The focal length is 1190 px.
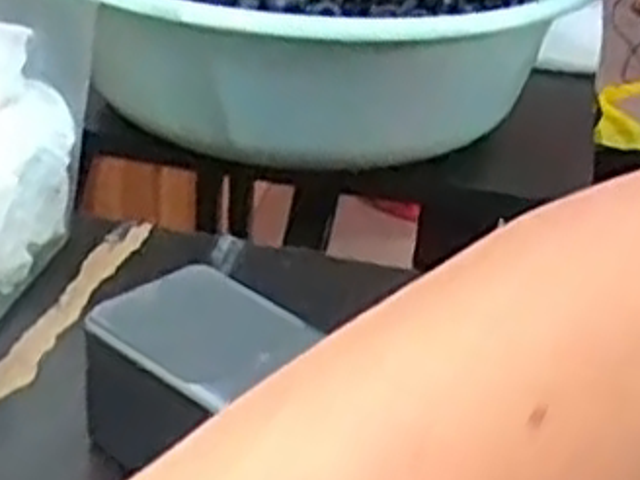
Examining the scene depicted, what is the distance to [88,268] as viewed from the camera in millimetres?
504

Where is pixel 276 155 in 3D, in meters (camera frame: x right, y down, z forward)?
(-0.021, -0.041, 0.575)

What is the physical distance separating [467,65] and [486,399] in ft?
1.279

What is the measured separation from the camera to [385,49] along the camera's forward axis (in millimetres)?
520

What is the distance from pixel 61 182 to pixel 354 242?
0.207 meters

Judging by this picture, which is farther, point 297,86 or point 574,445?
point 297,86

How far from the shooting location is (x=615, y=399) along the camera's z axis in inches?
6.54

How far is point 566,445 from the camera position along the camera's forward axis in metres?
0.162

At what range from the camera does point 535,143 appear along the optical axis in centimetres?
73.6

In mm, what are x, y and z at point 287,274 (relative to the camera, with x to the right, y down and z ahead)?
(-14, 15, 524)

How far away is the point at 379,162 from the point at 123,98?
0.422 ft

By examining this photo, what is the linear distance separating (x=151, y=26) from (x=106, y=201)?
0.536 feet

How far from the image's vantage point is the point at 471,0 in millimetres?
694

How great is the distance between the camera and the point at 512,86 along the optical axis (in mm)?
568

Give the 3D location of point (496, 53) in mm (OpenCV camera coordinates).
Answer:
(79, -84, 534)

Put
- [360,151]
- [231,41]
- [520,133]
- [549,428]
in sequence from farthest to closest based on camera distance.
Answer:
[520,133], [360,151], [231,41], [549,428]

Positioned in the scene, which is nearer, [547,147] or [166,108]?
[166,108]

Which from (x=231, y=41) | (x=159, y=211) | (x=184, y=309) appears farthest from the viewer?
(x=159, y=211)

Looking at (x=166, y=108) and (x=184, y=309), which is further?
(x=166, y=108)

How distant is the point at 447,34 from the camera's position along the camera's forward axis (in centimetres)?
51.5

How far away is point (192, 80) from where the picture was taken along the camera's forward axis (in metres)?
0.543

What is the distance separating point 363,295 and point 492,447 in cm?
35.9

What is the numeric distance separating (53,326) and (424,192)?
219 mm
